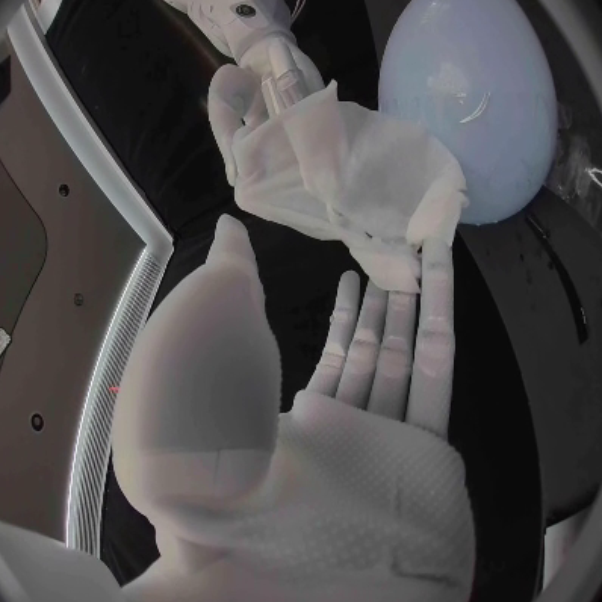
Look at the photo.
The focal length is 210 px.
* **point (203, 139) distance to camera:** 100.9 cm
* **more remote of point (136, 247) and point (170, 141):** point (136, 247)
* **distance camera to point (136, 191):** 114.0 cm
* **distance camera to point (126, 354):** 97.4 cm
* **sensor-to-point (156, 120) distance:** 87.1 cm
* **point (120, 164) z-depth:** 98.9 cm
